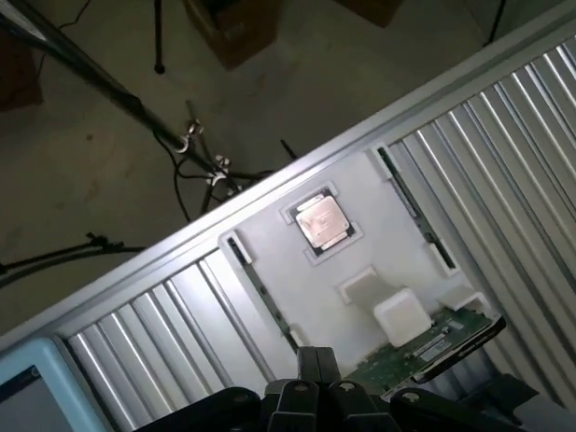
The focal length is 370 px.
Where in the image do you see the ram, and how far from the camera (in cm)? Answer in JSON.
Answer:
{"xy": [427, 345], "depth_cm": 31.5}

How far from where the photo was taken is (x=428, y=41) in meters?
1.269

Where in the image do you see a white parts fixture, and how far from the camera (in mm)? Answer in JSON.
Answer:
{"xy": [359, 193], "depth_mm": 372}

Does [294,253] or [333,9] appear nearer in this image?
[294,253]

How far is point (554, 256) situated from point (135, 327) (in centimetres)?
43.9

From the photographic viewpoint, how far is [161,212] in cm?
121.1

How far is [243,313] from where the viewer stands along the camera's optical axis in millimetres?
371

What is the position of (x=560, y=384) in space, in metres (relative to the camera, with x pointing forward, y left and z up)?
(0.369, -0.279, -0.173)

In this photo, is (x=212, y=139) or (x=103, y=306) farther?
(x=212, y=139)

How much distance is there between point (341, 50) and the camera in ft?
4.152

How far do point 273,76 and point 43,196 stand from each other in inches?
34.51

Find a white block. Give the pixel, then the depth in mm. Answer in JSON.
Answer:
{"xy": [401, 314], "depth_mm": 226}

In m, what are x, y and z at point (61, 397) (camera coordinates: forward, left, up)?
(0.328, 0.206, -0.165)

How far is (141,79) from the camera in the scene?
4.103 ft

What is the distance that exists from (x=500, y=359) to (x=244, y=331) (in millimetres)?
264

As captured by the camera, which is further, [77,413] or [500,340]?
[500,340]

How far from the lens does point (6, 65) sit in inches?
44.68

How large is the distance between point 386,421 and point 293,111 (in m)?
1.222

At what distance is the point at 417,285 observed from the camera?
0.368 meters

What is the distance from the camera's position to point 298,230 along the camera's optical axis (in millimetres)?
369
